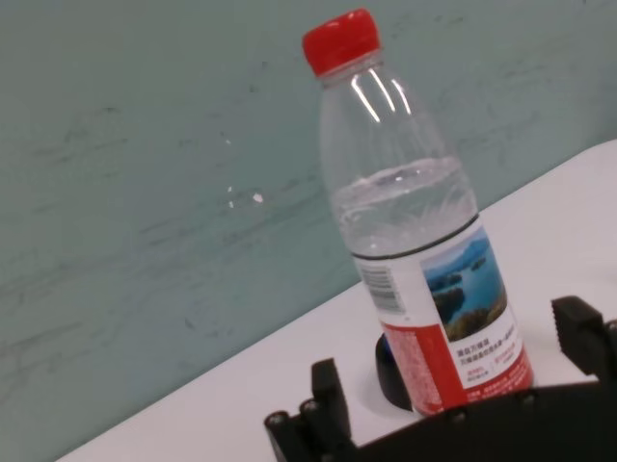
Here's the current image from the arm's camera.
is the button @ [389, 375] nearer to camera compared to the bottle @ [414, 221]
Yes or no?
no

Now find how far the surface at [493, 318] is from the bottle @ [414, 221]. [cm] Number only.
5.9

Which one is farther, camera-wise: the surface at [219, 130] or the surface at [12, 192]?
surface at [219, 130]

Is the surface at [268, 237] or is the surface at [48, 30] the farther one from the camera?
surface at [268, 237]

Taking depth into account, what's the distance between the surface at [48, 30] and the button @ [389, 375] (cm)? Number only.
36.3

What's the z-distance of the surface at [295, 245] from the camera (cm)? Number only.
56.2

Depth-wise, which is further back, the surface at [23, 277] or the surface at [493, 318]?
surface at [23, 277]

